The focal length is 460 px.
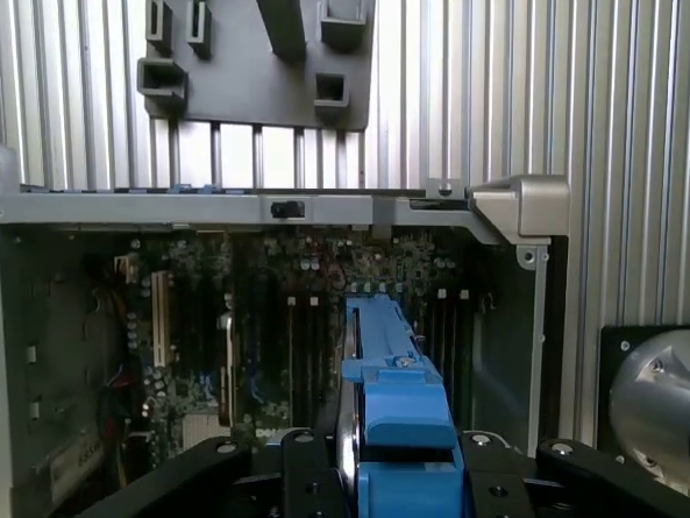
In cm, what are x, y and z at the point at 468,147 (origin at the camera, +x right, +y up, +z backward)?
(11.7, 10.6, -43.9)

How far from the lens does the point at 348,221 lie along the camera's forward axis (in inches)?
10.75

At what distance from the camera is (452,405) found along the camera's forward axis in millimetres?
440

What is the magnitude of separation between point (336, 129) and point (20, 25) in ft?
1.002

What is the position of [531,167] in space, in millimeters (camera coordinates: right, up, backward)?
(177, 88, -441)

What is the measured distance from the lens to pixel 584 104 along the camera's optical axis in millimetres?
441

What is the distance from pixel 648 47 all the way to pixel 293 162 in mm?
356

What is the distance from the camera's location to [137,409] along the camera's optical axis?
43.1 cm

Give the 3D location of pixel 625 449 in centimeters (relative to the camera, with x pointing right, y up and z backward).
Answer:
(29.1, -19.8, -47.0)

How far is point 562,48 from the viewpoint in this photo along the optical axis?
0.439m

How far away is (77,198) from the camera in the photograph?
266 mm

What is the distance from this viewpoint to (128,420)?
41.5 cm

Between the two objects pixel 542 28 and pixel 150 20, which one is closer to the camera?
pixel 150 20

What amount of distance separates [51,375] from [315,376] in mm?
215

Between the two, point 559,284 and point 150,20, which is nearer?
point 559,284

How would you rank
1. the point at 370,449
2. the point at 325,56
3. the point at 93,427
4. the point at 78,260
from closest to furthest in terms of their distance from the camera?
the point at 370,449 → the point at 78,260 → the point at 93,427 → the point at 325,56

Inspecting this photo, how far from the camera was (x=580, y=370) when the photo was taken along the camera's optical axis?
46.3 cm

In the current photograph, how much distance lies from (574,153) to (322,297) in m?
0.276

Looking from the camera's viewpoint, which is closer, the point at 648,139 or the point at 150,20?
the point at 150,20

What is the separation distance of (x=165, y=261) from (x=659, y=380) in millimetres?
475

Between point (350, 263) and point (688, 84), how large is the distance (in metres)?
0.368

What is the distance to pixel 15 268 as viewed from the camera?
0.285 meters

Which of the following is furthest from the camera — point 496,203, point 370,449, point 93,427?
point 93,427
